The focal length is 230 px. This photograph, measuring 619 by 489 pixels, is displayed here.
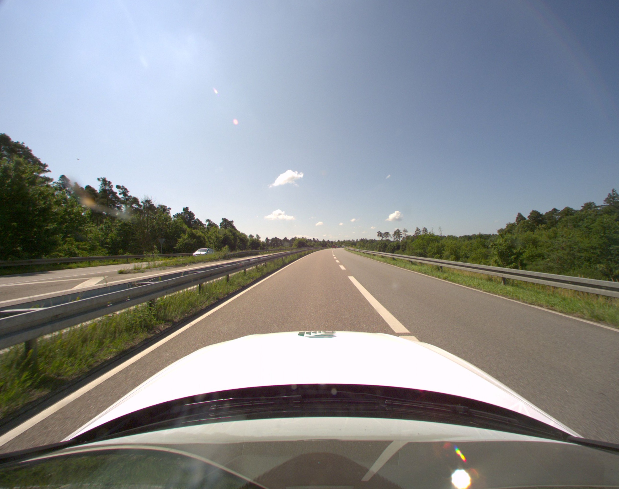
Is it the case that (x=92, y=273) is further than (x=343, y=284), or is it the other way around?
(x=92, y=273)

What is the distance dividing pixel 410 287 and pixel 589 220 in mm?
46578

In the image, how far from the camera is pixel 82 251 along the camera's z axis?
22.2 meters

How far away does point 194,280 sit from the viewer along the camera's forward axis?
5.91 m

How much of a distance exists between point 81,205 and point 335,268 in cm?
3539

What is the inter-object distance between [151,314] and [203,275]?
78.4 inches

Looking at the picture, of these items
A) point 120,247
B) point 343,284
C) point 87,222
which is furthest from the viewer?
point 120,247

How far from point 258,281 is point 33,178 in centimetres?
1961

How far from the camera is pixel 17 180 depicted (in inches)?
605

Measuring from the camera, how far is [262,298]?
6735mm

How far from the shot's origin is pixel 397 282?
926 cm

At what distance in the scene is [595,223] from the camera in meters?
31.1

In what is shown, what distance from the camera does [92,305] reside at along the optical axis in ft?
10.8

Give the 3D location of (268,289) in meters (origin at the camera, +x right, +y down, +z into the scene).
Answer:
(-1.56, 1.58, 8.04)

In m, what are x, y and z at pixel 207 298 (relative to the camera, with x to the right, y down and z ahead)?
(-2.97, 1.53, 6.48)

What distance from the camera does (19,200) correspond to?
1510 centimetres

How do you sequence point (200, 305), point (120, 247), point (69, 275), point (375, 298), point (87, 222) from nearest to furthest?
point (200, 305) < point (375, 298) < point (69, 275) < point (87, 222) < point (120, 247)

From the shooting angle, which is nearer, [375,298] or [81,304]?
[81,304]

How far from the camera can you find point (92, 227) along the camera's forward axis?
2993 cm

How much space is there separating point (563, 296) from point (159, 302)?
382 inches

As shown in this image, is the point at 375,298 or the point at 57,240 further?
the point at 57,240

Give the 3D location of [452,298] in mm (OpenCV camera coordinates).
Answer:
(3897, 1530, 6506)

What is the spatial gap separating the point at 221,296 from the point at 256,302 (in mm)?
1335
